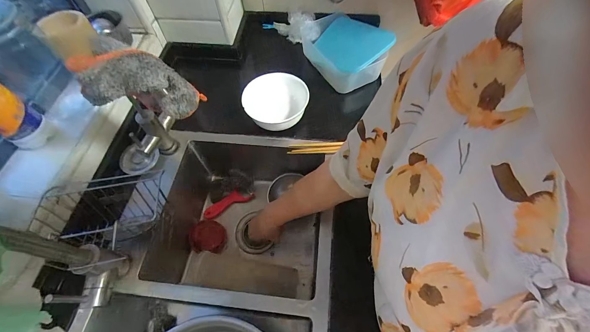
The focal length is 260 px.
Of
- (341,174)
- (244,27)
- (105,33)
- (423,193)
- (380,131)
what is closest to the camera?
(423,193)

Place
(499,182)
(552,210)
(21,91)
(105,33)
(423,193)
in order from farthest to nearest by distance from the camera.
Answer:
(105,33), (21,91), (423,193), (499,182), (552,210)

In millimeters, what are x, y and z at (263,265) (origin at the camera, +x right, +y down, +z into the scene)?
(-73, 232, 607)

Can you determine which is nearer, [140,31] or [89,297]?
[89,297]

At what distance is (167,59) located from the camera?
778 mm

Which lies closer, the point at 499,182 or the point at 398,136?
the point at 499,182

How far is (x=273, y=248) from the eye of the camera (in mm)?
666

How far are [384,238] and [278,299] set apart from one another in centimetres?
25.4

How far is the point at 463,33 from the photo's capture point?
205 millimetres

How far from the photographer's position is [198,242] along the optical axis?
0.674 meters

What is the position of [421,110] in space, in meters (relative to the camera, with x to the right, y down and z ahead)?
(0.114, -0.050, 0.236)

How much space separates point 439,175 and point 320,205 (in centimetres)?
25.7

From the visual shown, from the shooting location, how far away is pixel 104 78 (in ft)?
1.035

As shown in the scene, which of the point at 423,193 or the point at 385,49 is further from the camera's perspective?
the point at 385,49

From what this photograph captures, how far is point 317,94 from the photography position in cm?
67.5

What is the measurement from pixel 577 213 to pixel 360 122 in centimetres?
21.6

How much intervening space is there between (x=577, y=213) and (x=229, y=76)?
84.6 cm

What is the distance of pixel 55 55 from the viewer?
513mm

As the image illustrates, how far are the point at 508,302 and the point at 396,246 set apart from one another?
0.307 ft

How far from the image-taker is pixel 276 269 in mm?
595

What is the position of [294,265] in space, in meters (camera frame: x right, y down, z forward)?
(-0.002, 0.250, 0.655)

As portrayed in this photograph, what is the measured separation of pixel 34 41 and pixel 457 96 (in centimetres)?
68.6

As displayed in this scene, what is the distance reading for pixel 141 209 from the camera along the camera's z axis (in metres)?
0.522
